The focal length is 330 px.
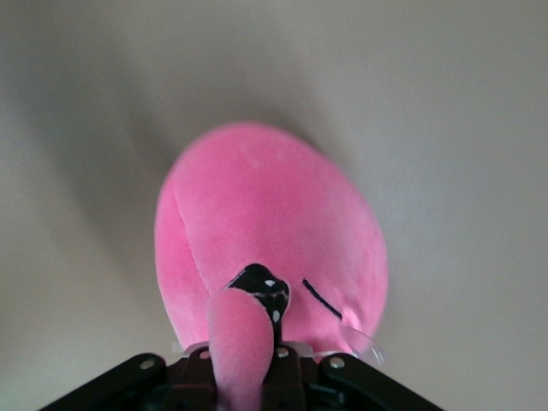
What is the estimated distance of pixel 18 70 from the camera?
0.335m

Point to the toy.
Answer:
(275, 223)

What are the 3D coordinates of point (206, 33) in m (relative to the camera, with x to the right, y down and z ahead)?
(-0.063, -0.157, 0.299)

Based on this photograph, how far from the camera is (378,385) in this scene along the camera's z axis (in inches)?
3.82

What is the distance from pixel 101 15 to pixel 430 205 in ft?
1.156

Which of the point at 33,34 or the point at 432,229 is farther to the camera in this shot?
the point at 33,34

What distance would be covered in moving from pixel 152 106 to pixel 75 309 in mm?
246

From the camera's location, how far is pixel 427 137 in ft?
0.927

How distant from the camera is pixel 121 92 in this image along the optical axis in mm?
321

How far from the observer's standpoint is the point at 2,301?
1.278 ft

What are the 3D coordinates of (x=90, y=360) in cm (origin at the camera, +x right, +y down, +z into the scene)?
(-21.7, 18.0, 38.3)

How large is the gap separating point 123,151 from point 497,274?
37.0 cm

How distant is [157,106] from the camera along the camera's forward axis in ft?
1.043

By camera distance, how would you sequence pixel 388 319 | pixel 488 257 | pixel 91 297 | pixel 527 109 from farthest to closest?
pixel 91 297 > pixel 388 319 > pixel 488 257 > pixel 527 109

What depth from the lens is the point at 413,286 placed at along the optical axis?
0.306 meters

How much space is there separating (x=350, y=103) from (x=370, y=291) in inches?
6.58

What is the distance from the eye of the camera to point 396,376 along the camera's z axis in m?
0.324

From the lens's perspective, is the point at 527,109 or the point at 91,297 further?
the point at 91,297
